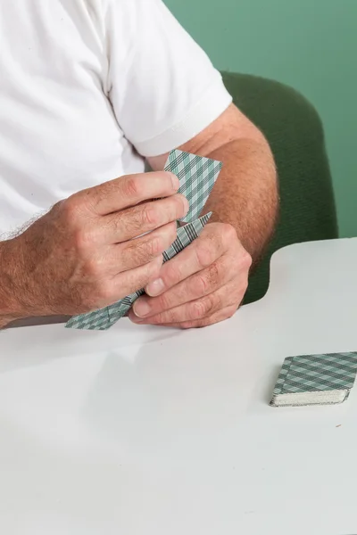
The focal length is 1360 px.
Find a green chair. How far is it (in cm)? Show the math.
Position in the image: (292, 165)
Opposite edges: (265, 292), (274, 81)
Apparent size = sqrt((274 - 265)^2 + (292 - 81)^2) = 211 px
Actual size ≈ 34.0 cm
Depth = focal length * actual size / apparent size = 1360 * 34.0 / 211 = 219.1 cm
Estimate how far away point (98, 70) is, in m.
1.931
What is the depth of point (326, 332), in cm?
161.9
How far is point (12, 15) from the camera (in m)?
1.892
